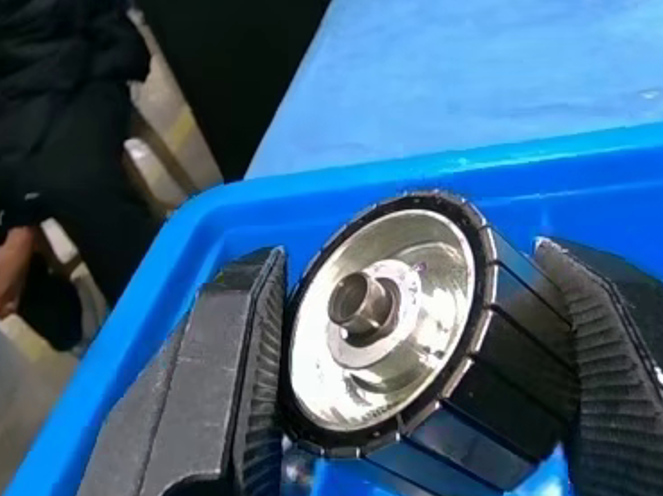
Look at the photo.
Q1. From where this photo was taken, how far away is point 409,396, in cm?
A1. I'd estimate 7.7 centimeters.

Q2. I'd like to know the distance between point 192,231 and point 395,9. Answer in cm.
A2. Just about 33.1 centimeters.

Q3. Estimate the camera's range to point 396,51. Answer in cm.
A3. Around 44.5 centimeters.

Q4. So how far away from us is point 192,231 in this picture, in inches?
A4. It's about 9.0 inches away.

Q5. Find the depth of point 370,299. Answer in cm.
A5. Close to 8.4 centimeters.

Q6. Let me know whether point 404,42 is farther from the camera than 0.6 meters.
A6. no

